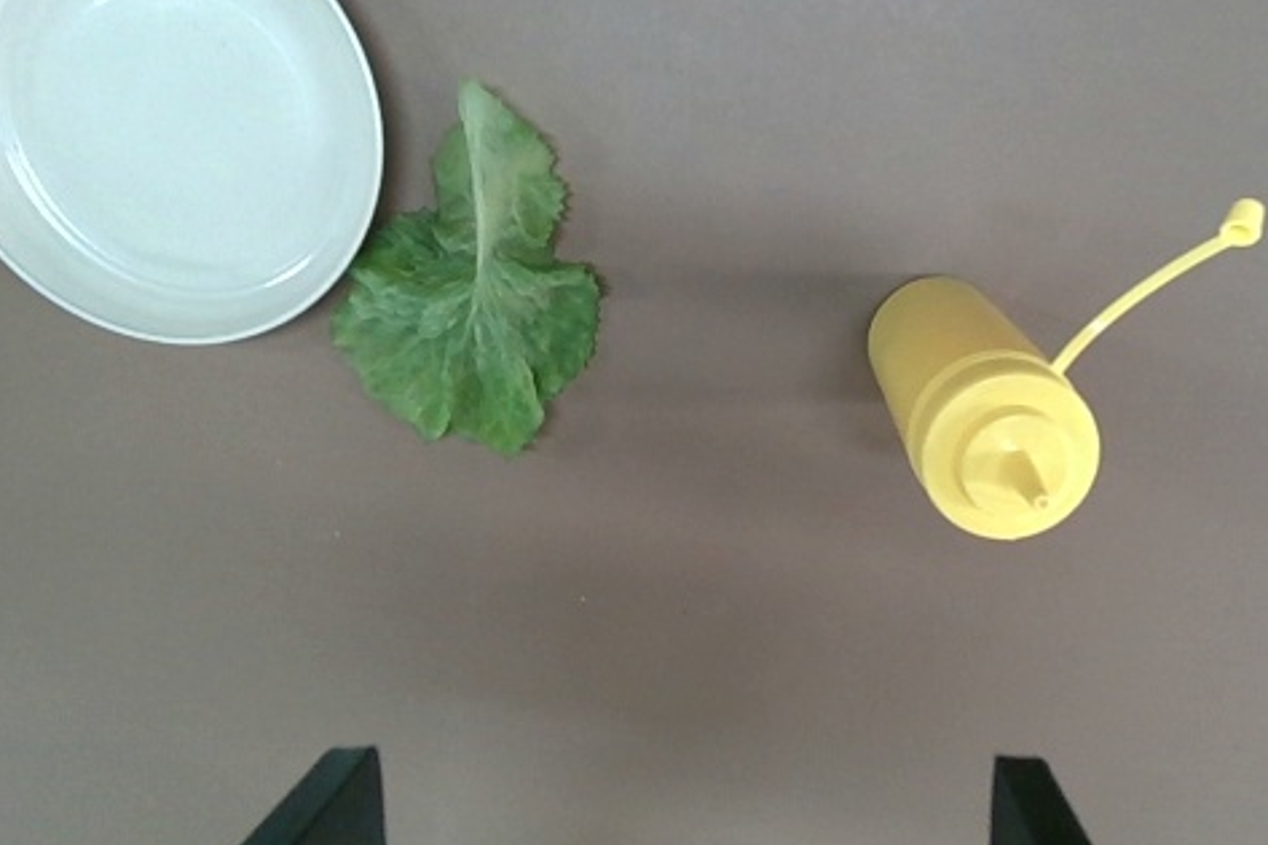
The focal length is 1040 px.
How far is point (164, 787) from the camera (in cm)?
58.4
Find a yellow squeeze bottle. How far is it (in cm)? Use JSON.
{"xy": [993, 425], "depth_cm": 34.5}
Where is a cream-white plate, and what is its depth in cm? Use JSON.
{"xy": [148, 92], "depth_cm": 46.4}
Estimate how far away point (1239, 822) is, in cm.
59.9
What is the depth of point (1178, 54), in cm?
46.9
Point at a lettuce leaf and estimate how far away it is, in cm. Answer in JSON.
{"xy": [465, 325], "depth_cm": 48.8}
